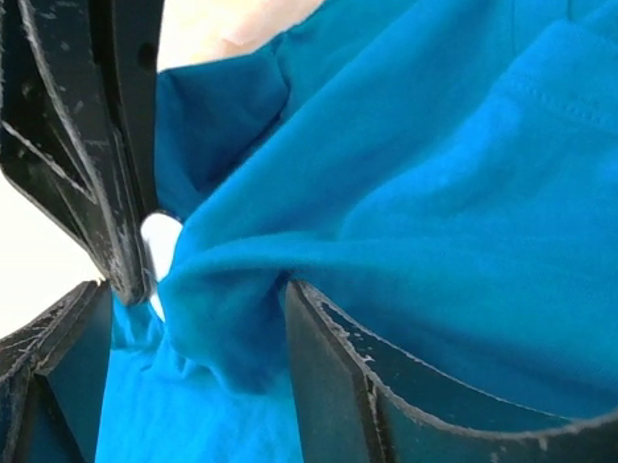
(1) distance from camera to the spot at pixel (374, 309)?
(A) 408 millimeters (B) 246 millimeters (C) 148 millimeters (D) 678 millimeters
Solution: C
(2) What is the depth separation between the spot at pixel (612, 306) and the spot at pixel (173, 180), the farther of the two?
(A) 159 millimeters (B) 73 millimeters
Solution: B
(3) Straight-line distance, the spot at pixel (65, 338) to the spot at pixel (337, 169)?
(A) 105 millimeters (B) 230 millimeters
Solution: A
